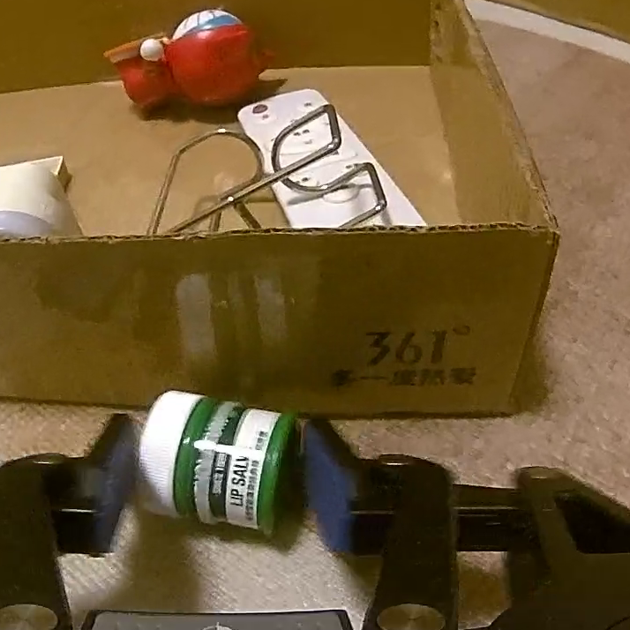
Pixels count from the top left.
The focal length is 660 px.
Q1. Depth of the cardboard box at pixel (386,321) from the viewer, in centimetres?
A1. Estimated at 14.7 centimetres.

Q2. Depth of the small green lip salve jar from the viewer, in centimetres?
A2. Estimated at 12.8 centimetres.

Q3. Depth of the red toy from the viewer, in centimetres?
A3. Estimated at 27.9 centimetres.

